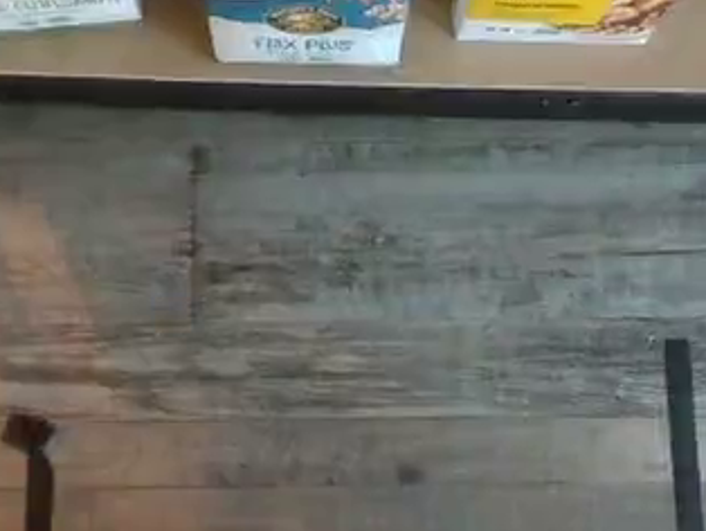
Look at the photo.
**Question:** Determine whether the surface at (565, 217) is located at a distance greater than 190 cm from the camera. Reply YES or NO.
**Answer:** NO

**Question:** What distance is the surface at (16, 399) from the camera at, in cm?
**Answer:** 96.0 cm

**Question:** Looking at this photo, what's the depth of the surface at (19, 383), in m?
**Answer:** 0.962 m

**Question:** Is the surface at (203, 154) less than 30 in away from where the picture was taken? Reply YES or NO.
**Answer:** NO

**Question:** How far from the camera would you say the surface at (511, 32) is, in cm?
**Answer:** 91.0 cm

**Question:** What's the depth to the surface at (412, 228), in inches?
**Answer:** 38.8 in

